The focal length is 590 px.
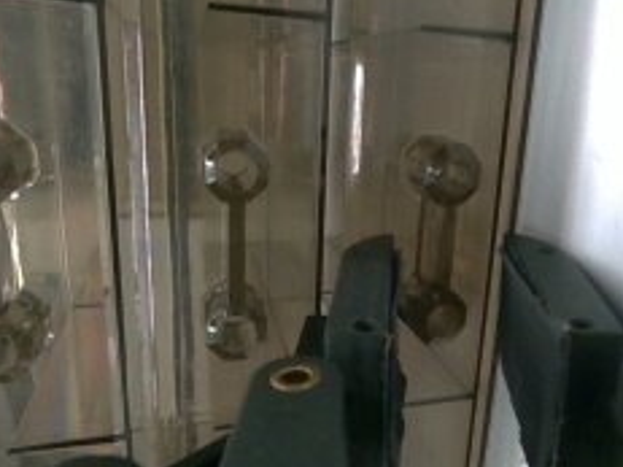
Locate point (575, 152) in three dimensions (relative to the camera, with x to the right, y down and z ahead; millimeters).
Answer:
(43, -13, 91)

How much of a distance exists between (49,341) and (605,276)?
85 millimetres

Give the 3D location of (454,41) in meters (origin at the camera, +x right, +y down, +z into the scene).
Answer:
(0.021, -0.029, 0.086)

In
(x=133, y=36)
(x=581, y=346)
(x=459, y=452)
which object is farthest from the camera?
(x=459, y=452)

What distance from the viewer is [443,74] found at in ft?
0.285

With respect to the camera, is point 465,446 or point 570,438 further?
point 465,446

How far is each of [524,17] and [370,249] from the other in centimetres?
4.7

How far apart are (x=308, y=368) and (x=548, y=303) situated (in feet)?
0.101

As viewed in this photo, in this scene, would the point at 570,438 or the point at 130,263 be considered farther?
the point at 130,263

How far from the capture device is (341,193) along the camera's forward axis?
0.089 m

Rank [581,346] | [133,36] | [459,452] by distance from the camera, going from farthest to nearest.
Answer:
1. [459,452]
2. [133,36]
3. [581,346]

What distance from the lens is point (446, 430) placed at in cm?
10.9

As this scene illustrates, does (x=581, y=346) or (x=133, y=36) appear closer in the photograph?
(x=581, y=346)

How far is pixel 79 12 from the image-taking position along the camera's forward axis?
0.084m

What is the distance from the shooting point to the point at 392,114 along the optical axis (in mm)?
87

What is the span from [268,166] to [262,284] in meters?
0.019

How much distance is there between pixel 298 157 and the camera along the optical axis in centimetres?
9.6

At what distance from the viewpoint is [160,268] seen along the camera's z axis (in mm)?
98

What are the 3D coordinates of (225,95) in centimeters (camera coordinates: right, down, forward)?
(-1.3, -2.1, 9.1)

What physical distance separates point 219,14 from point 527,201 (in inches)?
2.24

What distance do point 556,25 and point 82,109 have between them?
0.076 m

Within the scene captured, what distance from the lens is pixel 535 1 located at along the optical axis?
0.311 ft

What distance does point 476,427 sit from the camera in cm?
11.2
